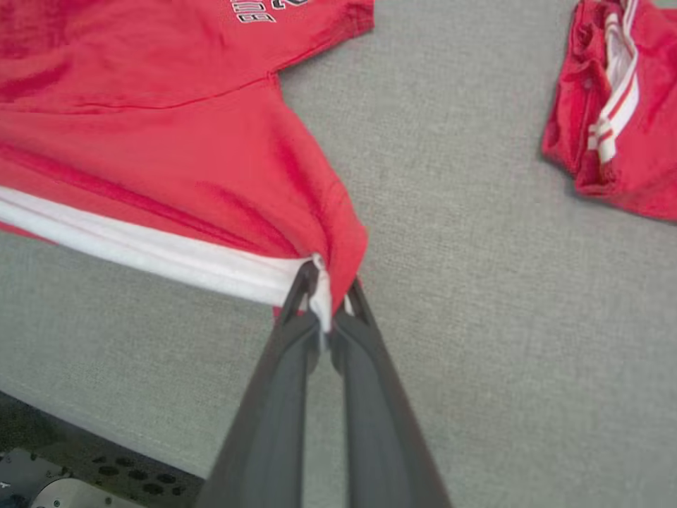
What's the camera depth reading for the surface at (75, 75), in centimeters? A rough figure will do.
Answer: approx. 22cm
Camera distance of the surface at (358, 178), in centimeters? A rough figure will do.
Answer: approx. 22cm
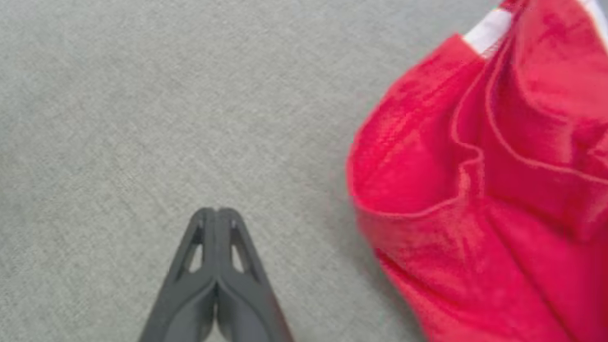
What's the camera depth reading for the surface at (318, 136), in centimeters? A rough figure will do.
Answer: approx. 22cm
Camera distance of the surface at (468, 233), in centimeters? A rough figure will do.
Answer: approx. 14cm
